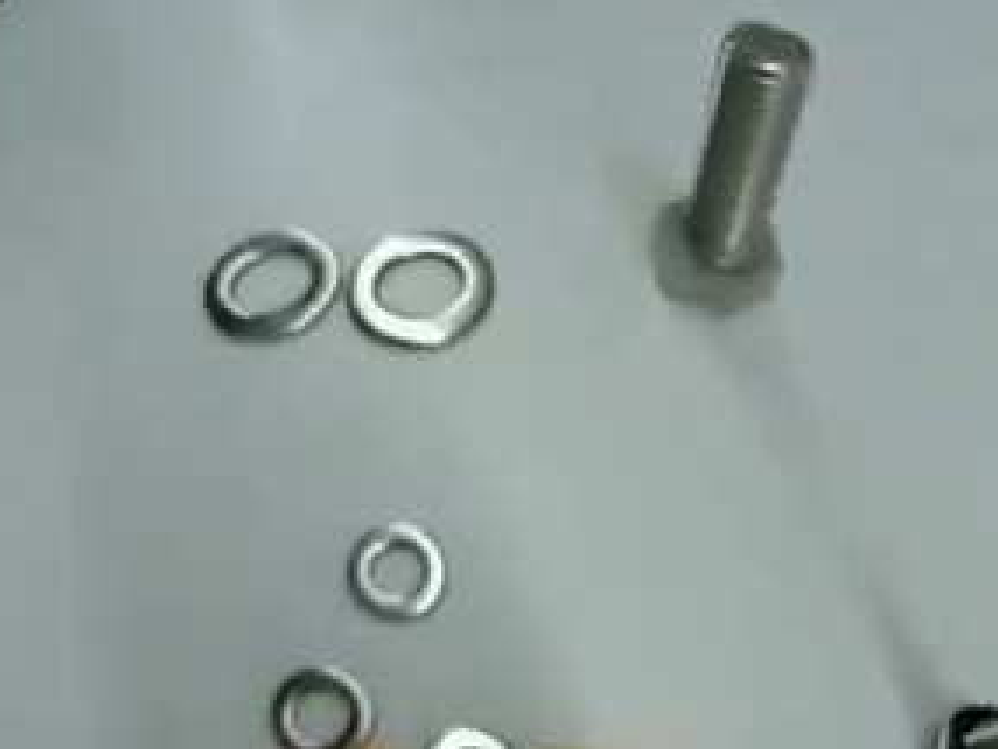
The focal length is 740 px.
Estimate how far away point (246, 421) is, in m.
0.164
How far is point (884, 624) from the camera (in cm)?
12.8
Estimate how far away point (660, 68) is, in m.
0.225
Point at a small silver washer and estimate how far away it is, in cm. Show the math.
Position in the image: (435, 330)
Opposite edges: (351, 290), (491, 290)
Apparent size = 491 − 351 = 140 px
Real size ≈ 3.4 cm
Depth = focal length × real size / apparent size = 740 × 3.4 / 140 = 18.0 cm
